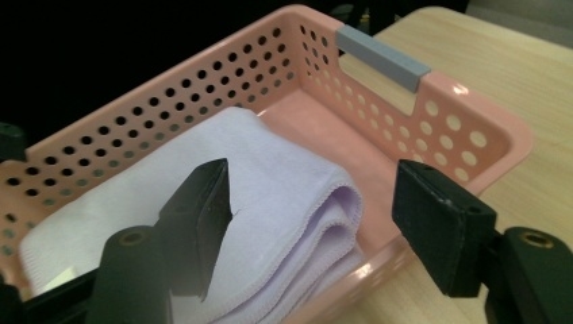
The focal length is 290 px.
The basket near (x=434, y=122) lies at roughly 17 cm from the camera.
The z-distance from the camera to the grey handle strip near (x=381, y=57) is 19 cm.
